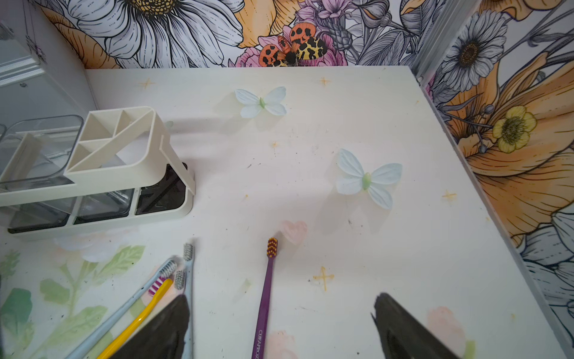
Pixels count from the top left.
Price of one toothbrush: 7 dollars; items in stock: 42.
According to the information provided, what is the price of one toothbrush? 7 dollars
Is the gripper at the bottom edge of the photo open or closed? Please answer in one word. Open
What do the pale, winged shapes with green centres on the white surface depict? Butterflies
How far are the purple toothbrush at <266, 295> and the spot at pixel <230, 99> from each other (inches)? ~13.4 in
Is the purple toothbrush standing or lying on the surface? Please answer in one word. Lying
